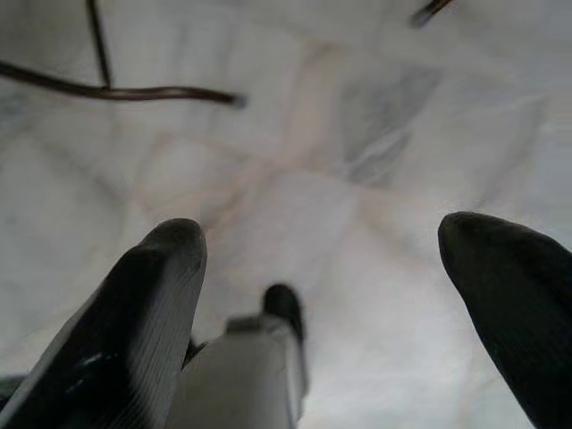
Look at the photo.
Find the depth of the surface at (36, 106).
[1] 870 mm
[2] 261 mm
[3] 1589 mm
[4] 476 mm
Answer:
1
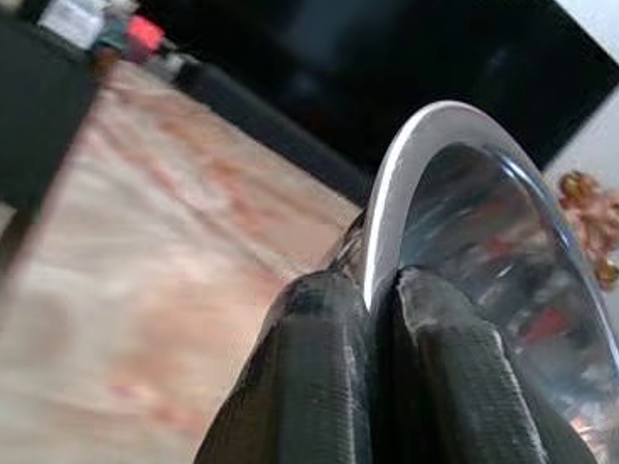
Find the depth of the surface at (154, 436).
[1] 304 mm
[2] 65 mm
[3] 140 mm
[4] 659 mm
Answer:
1
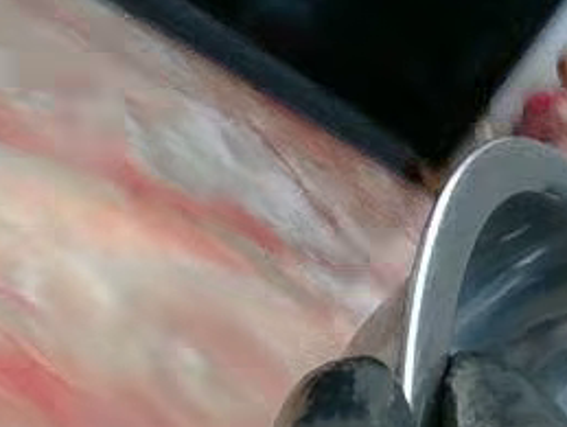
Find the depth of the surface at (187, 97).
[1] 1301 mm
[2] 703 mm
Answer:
2
